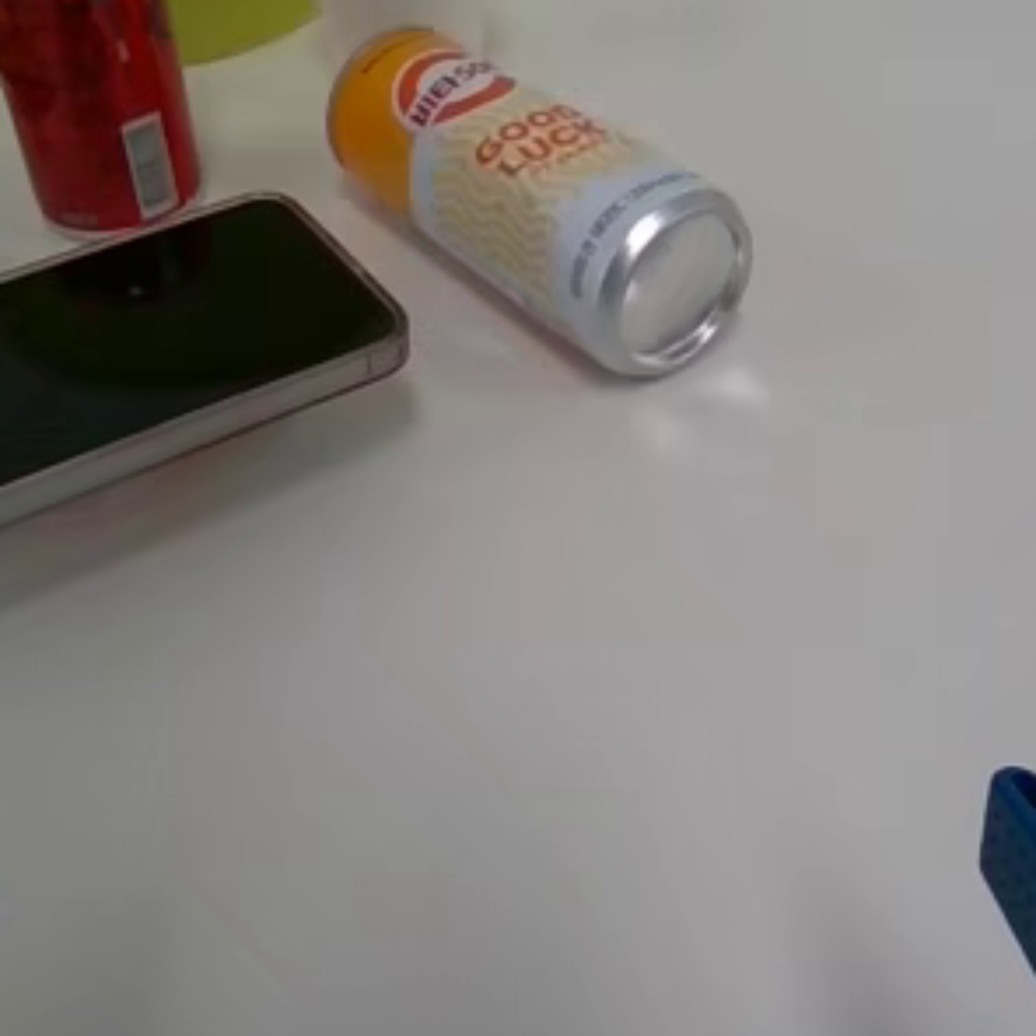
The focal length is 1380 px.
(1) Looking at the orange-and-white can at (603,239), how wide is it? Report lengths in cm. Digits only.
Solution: 5.1
